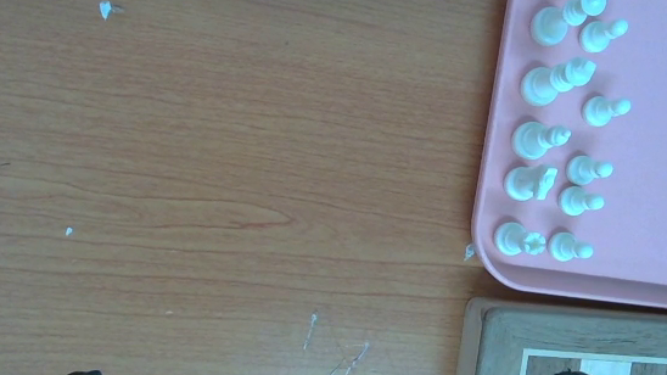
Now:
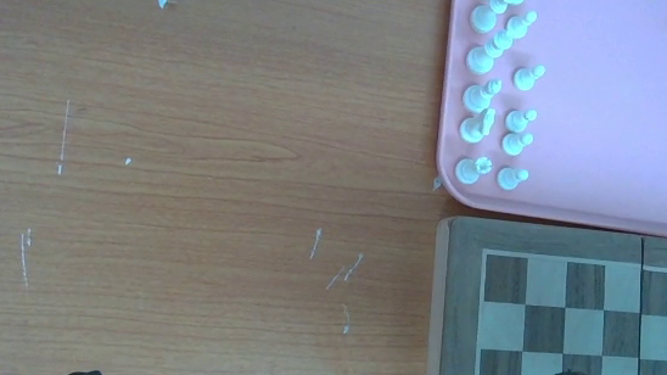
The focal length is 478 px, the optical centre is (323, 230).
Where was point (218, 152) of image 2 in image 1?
[185, 217]
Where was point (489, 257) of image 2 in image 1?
[532, 359]
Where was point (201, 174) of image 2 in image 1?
[164, 247]
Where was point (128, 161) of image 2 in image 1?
[69, 231]
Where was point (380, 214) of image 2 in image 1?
[394, 293]
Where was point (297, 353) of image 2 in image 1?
out of view
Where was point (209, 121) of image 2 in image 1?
[173, 176]
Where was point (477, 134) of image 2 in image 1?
[529, 194]
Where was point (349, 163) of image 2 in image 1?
[357, 228]
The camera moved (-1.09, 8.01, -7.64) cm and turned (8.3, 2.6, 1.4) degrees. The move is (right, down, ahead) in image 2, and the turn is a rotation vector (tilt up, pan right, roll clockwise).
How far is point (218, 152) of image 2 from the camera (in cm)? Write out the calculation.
Match in image 1: (185, 217)
Lens distortion: small
With the camera's turn undone = (185, 217) rotated by (-8.3, -2.6, -1.4) degrees = (161, 291)
Parallax in y = 291 − 152 = 139 px
Pixels from centre = 291 − 230 = 61 px
Depth = (focal length × move down − pixels from centre × move ahead) / parallax = (478 × 8.01 − 61 × (-7.64)) / 139 = (3828.78 − (-466.04)) / 139 = 4294.82 / 139 = 30.9 cm
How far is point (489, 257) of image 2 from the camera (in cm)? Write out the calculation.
Match in image 1: (532, 359)
Lens distortion: small
With the camera's turn undone = (532, 359) rotated by (-8.3, -2.6, -1.4) degrees = (520, 428)
Parallax in y = 428 − 257 = 171 px
Pixels from centre = 428 − 230 = 198 px
Depth = (focal length × move down − pixels from centre × move ahead) / parallax = (478 × 8.01 − 198 × (-7.64)) / 171 = (3828.78 − (-1512.72)) / 171 = 5341.5 / 171 = 31.2 cm
